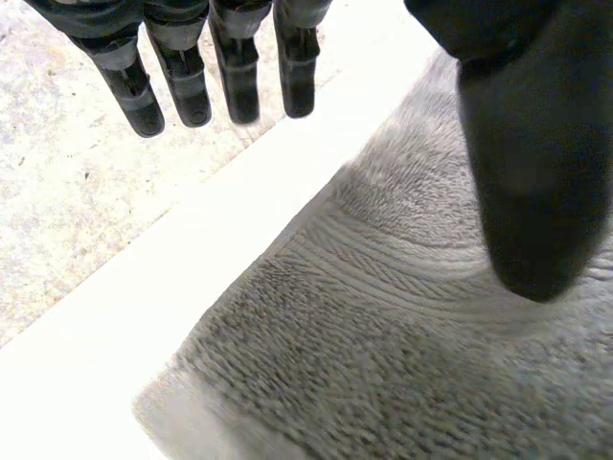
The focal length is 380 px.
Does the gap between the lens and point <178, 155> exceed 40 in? no
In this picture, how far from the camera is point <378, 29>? 0.690 m
